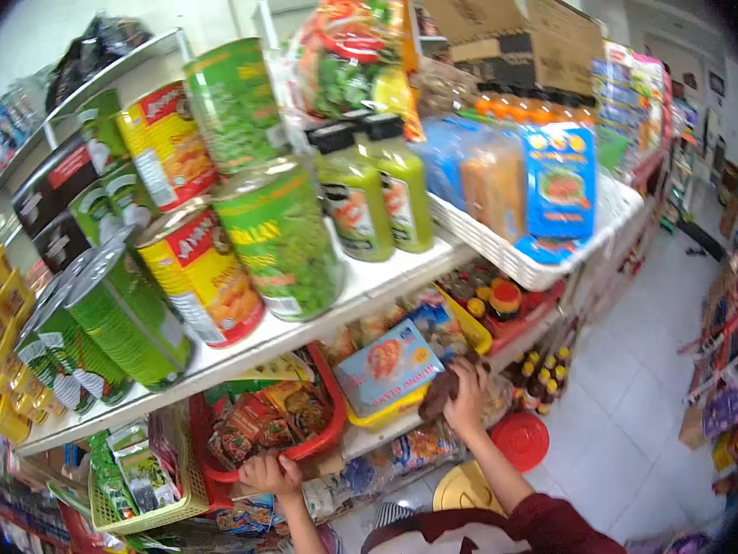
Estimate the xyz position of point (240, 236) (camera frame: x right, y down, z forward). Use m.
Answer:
(-0.087, -0.028, 0.180)

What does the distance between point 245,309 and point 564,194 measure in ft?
0.945

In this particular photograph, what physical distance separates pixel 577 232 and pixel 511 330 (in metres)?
0.367

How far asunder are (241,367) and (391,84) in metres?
0.354

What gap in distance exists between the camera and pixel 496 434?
40.02 inches

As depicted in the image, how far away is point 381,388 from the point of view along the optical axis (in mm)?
467

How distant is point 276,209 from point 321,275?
64 mm

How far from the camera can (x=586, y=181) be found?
185 mm

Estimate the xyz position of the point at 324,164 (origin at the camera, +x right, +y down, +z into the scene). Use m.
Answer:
(-0.037, -0.094, 0.223)

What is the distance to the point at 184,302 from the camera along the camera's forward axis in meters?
0.186

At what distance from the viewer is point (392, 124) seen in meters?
0.213

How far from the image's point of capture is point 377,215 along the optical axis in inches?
9.46

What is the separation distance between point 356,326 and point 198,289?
408mm

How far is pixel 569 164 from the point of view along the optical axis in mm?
188

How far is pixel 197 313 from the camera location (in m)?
0.191

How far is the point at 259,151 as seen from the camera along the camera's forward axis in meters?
0.211

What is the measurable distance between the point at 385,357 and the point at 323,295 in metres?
0.296

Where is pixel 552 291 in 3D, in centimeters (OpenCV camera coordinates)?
(45.1, 3.5, 59.6)
